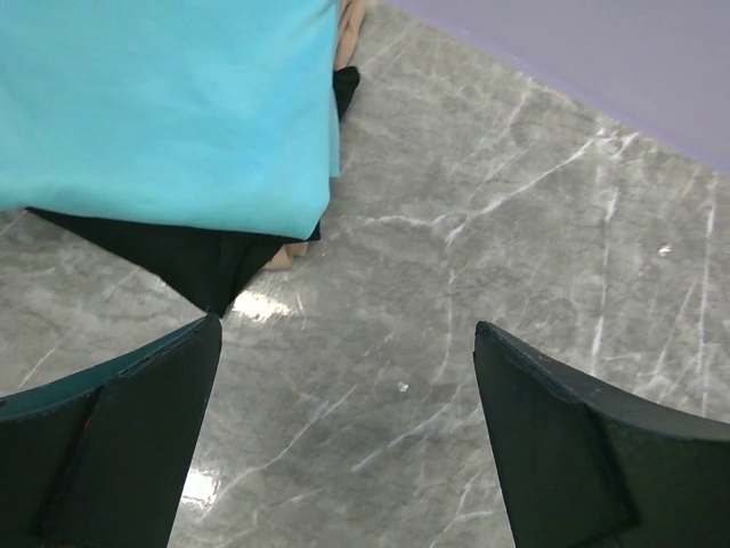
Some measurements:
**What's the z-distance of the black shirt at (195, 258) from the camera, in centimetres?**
26.5 cm

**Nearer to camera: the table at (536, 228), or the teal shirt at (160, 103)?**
The teal shirt

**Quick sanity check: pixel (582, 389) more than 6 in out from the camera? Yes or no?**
No

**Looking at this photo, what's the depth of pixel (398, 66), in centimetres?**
34.9 cm

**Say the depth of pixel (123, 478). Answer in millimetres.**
91 mm

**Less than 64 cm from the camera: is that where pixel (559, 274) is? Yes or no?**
Yes

